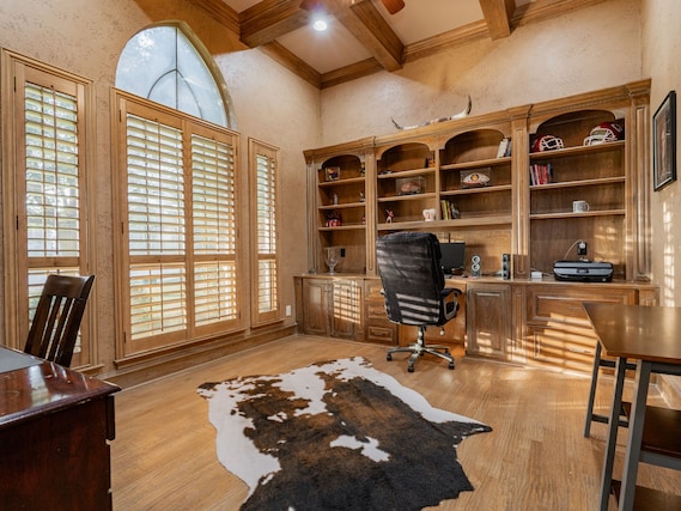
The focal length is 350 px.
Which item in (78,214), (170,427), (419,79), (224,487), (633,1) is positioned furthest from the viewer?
(419,79)

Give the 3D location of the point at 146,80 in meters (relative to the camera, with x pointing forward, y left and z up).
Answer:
(3.13, 1.68, 1.52)

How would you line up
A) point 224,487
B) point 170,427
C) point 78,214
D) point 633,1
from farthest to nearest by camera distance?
point 633,1, point 78,214, point 170,427, point 224,487

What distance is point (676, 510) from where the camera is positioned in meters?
1.13

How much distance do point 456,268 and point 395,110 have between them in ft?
7.10

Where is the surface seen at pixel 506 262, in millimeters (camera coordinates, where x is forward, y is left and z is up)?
(3317, -1608, -69)

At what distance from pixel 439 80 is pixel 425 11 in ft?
2.48

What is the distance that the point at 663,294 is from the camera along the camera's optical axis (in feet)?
7.84

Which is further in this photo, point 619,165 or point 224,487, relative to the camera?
point 619,165

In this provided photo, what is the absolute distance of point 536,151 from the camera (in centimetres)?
336

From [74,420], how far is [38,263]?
2.02 metres

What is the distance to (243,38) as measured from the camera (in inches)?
149

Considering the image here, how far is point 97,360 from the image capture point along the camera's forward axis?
8.71ft

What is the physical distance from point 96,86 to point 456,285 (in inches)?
134

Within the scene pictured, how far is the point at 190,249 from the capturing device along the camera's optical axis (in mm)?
3235

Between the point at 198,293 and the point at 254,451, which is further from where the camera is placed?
the point at 198,293

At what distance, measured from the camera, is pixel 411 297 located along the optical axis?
3.05 metres

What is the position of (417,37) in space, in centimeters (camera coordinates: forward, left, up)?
(408, -91, 256)

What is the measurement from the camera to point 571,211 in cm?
335

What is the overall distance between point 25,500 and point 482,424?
2.03 metres

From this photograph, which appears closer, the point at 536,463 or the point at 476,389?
the point at 536,463

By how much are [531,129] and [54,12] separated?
3.88m

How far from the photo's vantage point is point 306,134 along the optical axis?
4.79 meters
